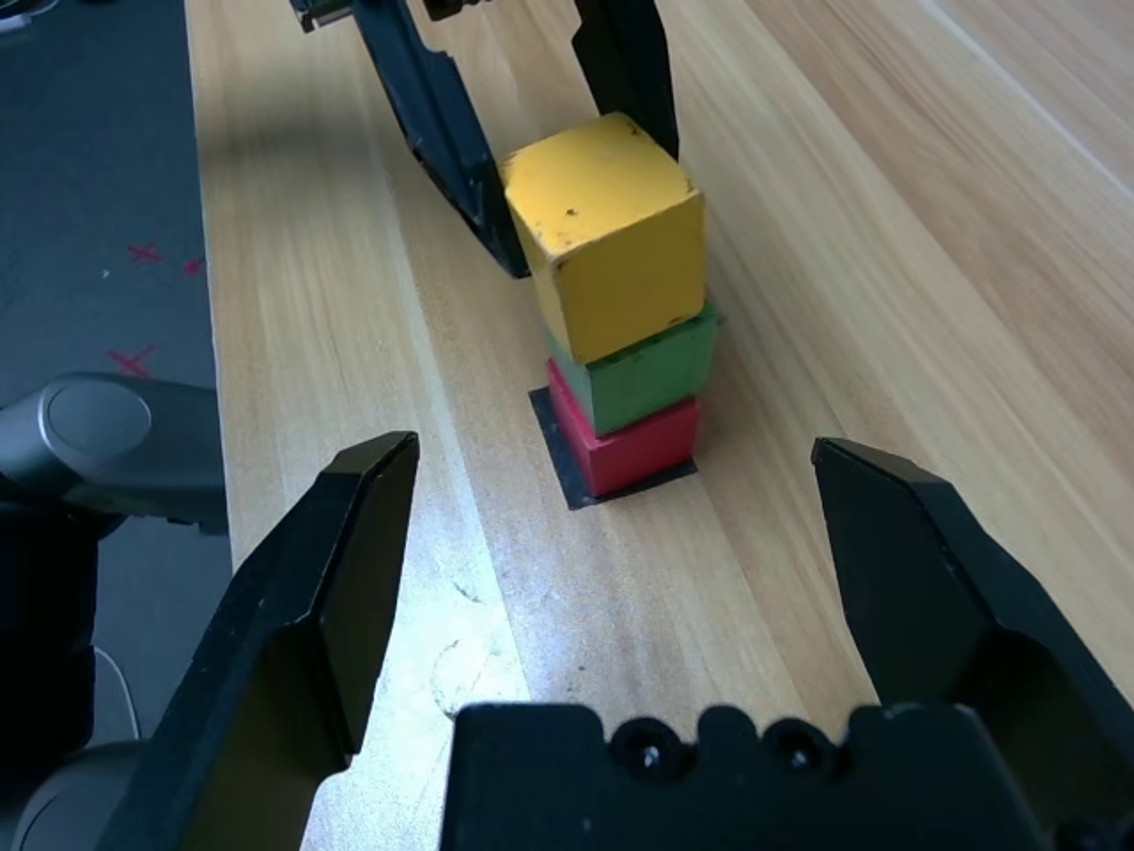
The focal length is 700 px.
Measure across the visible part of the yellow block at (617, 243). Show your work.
Actual size ≈ 5.7 cm
Opposite edges: (575, 127), (651, 334)
Size in pixels = √((651 - 575)² + (334 - 127)²) = 221 px
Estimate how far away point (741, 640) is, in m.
0.226
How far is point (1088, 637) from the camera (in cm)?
21.5
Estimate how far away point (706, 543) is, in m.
0.244
